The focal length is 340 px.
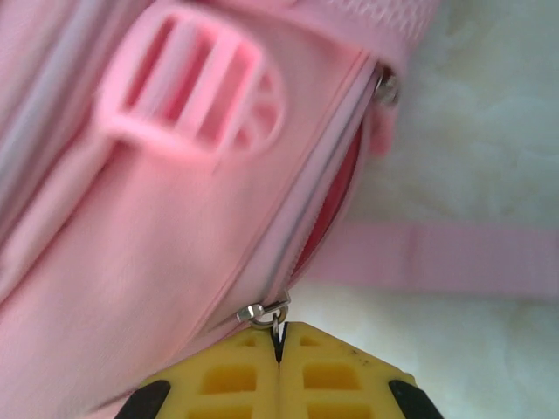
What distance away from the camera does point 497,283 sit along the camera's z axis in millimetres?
135

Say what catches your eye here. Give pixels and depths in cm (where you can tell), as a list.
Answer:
- zip [335,187]
- pink strap [437,259]: 14.0 cm
- pink buckle [196,92]: 7.8 cm

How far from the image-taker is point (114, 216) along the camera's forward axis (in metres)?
0.077

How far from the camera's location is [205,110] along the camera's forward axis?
0.255 ft

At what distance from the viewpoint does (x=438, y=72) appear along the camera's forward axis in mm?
150

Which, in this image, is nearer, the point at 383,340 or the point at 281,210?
the point at 281,210

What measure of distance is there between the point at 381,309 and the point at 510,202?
0.069m

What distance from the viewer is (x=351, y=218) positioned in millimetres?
149

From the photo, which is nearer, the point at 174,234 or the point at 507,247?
the point at 174,234

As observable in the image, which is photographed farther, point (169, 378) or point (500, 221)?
point (500, 221)

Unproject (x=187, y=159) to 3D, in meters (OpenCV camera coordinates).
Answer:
(-0.021, -0.012, 0.078)

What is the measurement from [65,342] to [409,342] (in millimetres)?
123

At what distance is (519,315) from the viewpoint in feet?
0.438

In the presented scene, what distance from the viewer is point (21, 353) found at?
0.071 m

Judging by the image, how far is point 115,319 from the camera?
0.243 ft

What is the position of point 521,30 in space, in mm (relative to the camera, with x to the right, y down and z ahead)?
(103, -78, 145)

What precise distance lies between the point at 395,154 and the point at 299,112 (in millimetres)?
83

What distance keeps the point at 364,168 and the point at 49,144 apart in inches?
4.61
